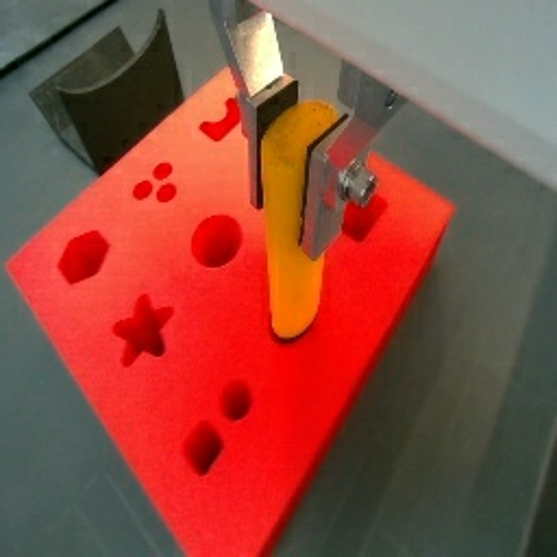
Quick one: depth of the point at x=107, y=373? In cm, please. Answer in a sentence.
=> Seen from the camera, the point at x=107, y=373 lies at a depth of 20.0 centimetres.
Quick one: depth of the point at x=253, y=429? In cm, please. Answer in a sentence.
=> Seen from the camera, the point at x=253, y=429 lies at a depth of 18.1 centimetres.
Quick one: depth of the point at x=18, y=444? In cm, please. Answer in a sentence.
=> Seen from the camera, the point at x=18, y=444 lies at a depth of 23.7 centimetres.
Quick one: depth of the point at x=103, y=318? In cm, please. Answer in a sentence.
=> Seen from the camera, the point at x=103, y=318 lies at a depth of 21.6 centimetres.
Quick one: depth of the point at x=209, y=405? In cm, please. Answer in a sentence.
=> Seen from the camera, the point at x=209, y=405 lies at a depth of 18.8 centimetres.
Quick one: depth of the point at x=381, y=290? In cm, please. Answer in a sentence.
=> Seen from the camera, the point at x=381, y=290 lies at a depth of 21.2 centimetres.
